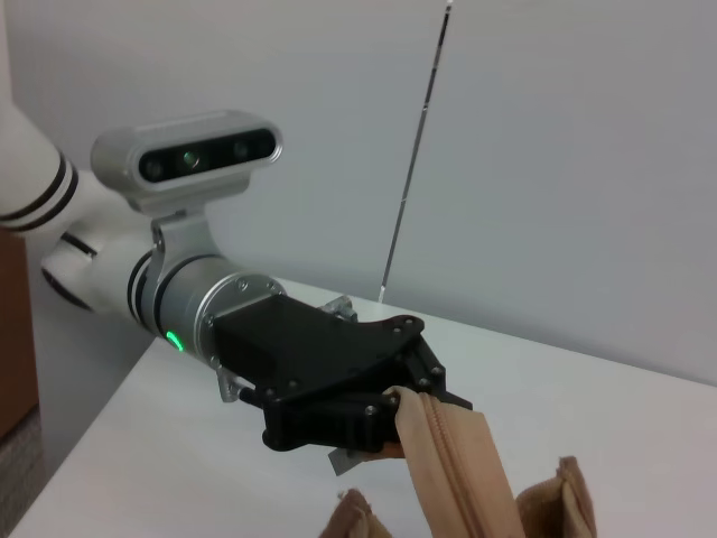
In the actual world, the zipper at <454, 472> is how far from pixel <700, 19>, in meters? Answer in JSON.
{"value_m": 0.523}
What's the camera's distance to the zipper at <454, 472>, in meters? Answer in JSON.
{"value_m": 0.231}
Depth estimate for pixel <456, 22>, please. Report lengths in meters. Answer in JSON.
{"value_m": 0.620}
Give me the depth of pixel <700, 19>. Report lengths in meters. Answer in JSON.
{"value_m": 0.587}
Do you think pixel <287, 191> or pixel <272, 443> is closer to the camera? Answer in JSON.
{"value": "pixel <272, 443>"}
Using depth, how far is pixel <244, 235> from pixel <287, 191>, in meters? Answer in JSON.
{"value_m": 0.076}
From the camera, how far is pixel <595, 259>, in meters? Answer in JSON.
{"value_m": 0.707}
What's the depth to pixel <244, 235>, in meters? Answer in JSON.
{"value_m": 0.756}
